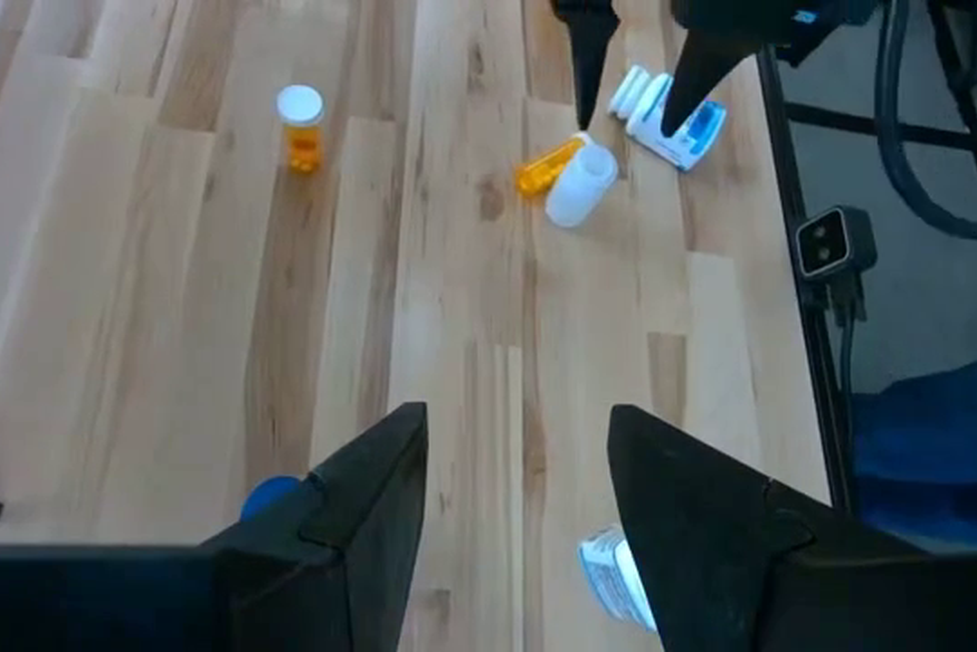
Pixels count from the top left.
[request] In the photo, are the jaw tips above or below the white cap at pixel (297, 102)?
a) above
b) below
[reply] b
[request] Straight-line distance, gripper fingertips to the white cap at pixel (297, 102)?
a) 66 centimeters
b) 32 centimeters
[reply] b
